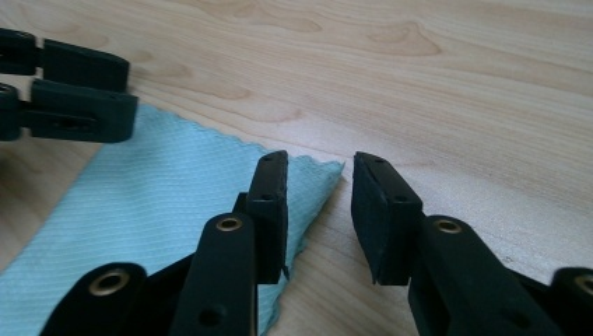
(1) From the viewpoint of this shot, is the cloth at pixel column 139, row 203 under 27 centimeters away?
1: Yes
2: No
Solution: 1
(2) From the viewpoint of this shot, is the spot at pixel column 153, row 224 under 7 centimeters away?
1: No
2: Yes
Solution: 1
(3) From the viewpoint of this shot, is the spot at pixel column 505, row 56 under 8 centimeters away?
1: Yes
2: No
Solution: 2
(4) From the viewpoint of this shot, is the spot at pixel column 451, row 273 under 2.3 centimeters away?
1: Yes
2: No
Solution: 2
